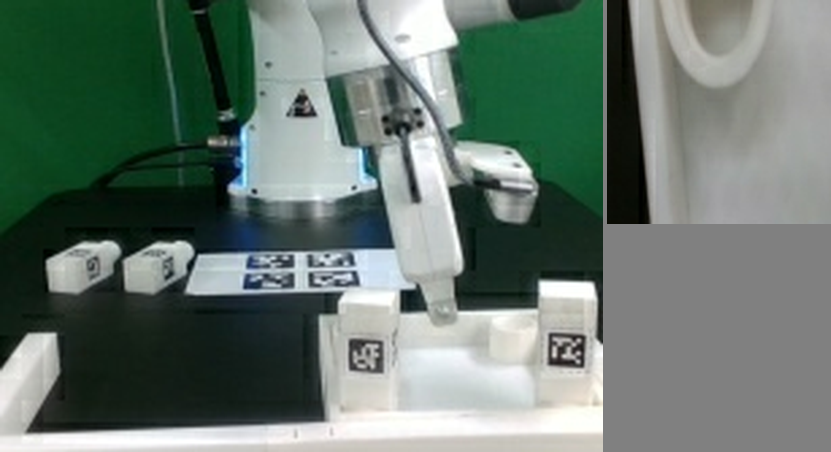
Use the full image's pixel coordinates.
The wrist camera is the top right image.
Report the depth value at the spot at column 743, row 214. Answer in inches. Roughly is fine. 5
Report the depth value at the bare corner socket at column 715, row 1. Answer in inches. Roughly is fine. 5
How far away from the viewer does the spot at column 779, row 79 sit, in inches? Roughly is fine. 5
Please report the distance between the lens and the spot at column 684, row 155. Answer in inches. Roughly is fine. 5
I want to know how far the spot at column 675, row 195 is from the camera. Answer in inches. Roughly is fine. 4
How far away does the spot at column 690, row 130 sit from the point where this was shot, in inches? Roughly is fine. 5
